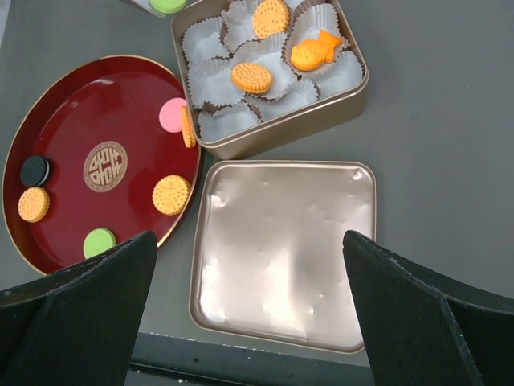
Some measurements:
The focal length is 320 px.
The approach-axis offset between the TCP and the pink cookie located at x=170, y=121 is 25.0 cm.
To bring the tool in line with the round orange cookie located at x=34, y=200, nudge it left.
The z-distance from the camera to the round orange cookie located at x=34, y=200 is 42.5 cm.
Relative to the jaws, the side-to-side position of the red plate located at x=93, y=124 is 22.7 cm to the left.
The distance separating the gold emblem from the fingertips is 34.2 cm.
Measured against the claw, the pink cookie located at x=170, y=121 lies left.
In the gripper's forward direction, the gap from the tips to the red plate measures 28.2 cm.
